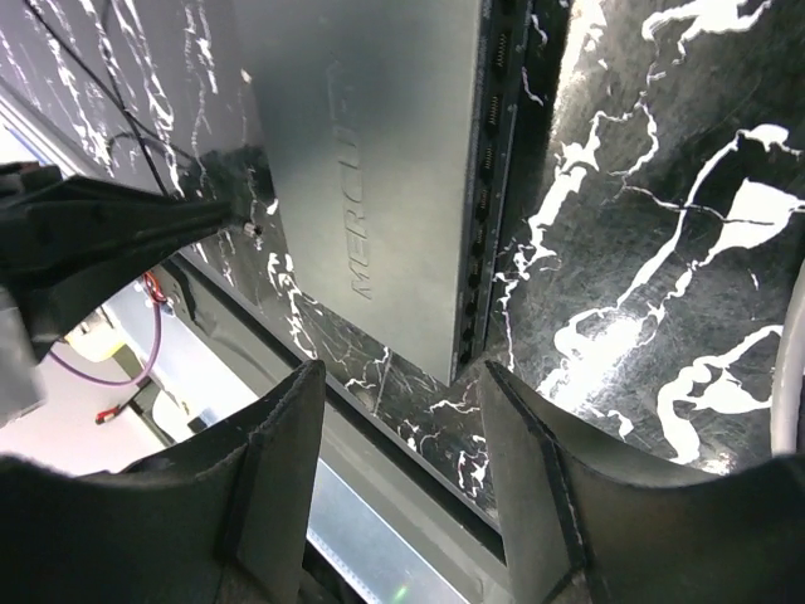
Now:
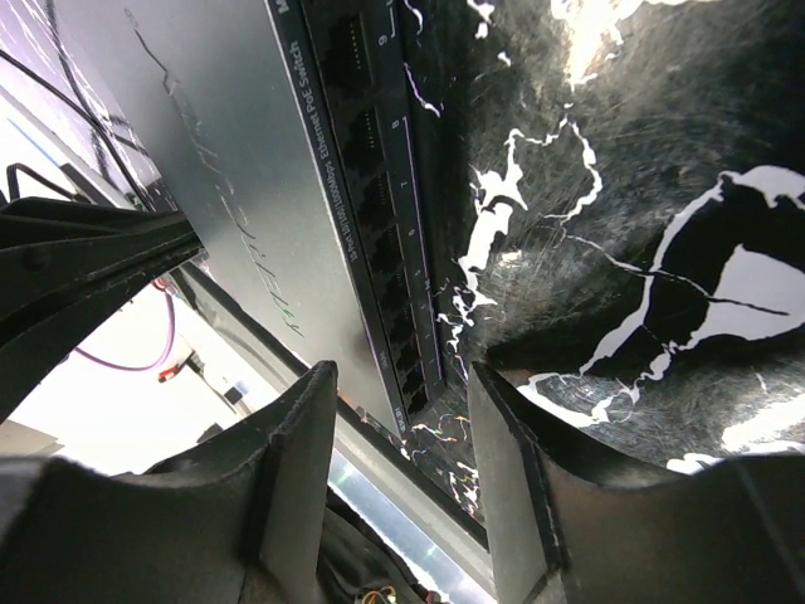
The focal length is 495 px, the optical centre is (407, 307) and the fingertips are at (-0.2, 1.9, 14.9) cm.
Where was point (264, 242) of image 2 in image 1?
[373, 202]
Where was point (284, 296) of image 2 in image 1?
[366, 258]
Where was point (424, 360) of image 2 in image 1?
[478, 315]
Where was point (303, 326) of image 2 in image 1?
[376, 288]
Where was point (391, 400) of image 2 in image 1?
[454, 342]
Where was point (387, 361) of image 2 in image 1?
[461, 302]
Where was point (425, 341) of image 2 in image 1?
[483, 296]
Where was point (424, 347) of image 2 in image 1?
[481, 302]
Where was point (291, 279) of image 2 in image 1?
[382, 238]
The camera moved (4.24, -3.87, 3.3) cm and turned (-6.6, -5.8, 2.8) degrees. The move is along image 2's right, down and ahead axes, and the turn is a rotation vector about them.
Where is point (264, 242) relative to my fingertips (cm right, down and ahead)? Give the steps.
In image 1: (373, 202)
Lens distortion: small
Without the rotation = (373, 202) rotated by (6.6, 5.8, -2.8) degrees = (416, 142)
Disparity in x = 416 − 264 = 152 px
Pixels from centre = 416 − 407 = 9 px
Depth = (focal length × move right − pixels from centre × move ahead) ÷ disparity = (495 × 4.24 − 9 × 3.3) ÷ 152 = (2098.8 − 29.7) ÷ 152 = 2069.1 ÷ 152 = 13.6 cm
Right of the camera = (x − centre x) × depth ÷ focal length = (264 − 407) × 13.6 ÷ 495 = -3.9 cm
Down from the camera = (y − centre y) × depth ÷ focal length = (242 − 307) × 13.6 ÷ 495 = -1.8 cm
Offset = (right, down, depth) − fingertips = (-3.9, -1.8, 13.6) − (-0.2, 1.9, 14.9) = (-3.7, -3.7, -1.3) cm
Between the fingers? no
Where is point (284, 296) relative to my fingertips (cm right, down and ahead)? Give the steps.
In image 1: (366, 258)
Lens distortion: small
Without the rotation = (366, 258) rotated by (6.6, 5.8, -2.8) degrees = (412, 201)
Disparity in x = 412 − 284 = 128 px
Pixels from centre = 412 − 407 = 5 px
Depth = (focal length × move right − pixels from centre × move ahead) ÷ disparity = (495 × 4.24 − 5 × 3.3) ÷ 128 = (2098.8 − 16.5) ÷ 128 = 2082.3 ÷ 128 = 16.3 cm
Right of the camera = (x − centre x) × depth ÷ focal length = (284 − 407) × 16.3 ÷ 495 = -4.1 cm
Down from the camera = (y − centre y) × depth ÷ focal length = (296 − 307) × 16.3 ÷ 495 = -0.4 cm
Offset = (right, down, depth) − fingertips = (-4.1, -0.4, 16.3) − (-0.2, 1.9, 14.9) = (-3.9, -2.3, 1.4) cm
Between the fingers? no
